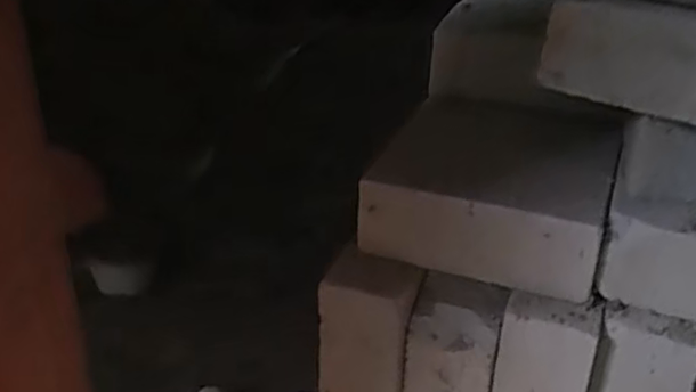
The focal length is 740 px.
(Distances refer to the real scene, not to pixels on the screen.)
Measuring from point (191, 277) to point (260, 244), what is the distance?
0.21 metres

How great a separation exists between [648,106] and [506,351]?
0.21m

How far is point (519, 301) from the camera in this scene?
586mm

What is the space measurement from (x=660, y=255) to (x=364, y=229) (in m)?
0.23

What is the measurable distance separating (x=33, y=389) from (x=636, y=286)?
432mm

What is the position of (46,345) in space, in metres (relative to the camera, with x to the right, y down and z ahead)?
(-0.189, 0.094, 0.466)

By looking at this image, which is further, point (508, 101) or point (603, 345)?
point (508, 101)

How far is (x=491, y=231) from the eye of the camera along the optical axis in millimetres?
583

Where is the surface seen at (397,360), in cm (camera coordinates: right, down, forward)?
(4.2, 13.9, 62.9)

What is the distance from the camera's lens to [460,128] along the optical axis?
2.342ft

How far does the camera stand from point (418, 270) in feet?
2.04

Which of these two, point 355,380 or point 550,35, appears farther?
point 355,380

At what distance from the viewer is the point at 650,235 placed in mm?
540

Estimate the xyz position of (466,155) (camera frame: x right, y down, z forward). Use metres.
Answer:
(0.111, -0.038, 0.697)

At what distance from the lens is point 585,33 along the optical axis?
21.13 inches

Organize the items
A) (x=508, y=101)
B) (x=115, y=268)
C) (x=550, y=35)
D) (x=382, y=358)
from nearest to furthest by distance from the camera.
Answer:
(x=550, y=35) → (x=382, y=358) → (x=508, y=101) → (x=115, y=268)

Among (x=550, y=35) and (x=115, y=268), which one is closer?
(x=550, y=35)

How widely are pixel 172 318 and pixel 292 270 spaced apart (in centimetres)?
34.2

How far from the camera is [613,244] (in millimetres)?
558

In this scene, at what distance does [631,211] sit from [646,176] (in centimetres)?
3.7

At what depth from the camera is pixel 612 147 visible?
66.7 centimetres

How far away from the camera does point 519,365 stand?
587 mm

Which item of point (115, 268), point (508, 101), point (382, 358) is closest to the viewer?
point (382, 358)
